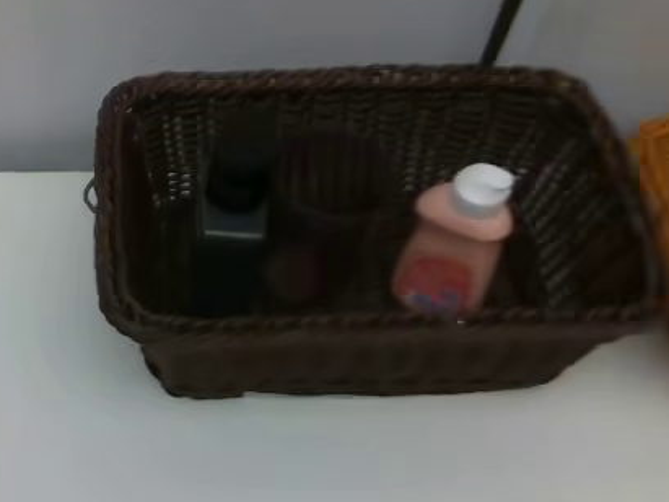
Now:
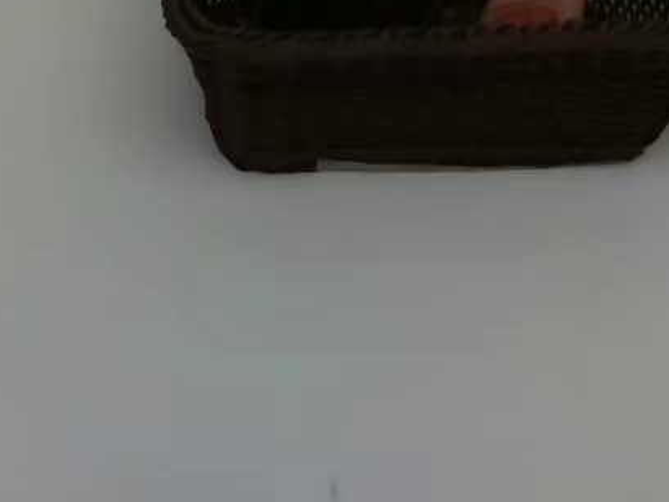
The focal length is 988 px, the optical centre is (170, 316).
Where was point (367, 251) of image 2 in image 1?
[289, 492]
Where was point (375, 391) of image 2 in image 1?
out of view
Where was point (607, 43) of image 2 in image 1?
[511, 334]
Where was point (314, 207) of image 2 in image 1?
[242, 439]
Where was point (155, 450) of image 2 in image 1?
out of view
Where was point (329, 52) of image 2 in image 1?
[252, 343]
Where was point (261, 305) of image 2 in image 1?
out of view
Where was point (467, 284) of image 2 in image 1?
out of view
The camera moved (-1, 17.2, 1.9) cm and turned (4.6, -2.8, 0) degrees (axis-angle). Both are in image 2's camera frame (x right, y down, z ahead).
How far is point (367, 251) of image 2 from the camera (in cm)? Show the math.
Match in image 1: (289, 492)
Lens distortion: small
With the camera's turn undone = (289, 492) rotated by (-4.6, 2.8, 0) degrees = (341, 577)
Disparity in y = 577 - 251 = 326 px
Pixels from centre = 577 - 316 = 261 px
Depth = (focal length * move down - pixels from centre * move ahead) / disparity = (988 * 17.2 - 261 * 1.9) / 326 = (16993.6 - 495.9) / 326 = 16497.7 / 326 = 50.6 cm
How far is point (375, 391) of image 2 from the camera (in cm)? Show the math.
Match in image 1: out of view, so can't triangulate
Depth by eye ≈ 45.4 cm
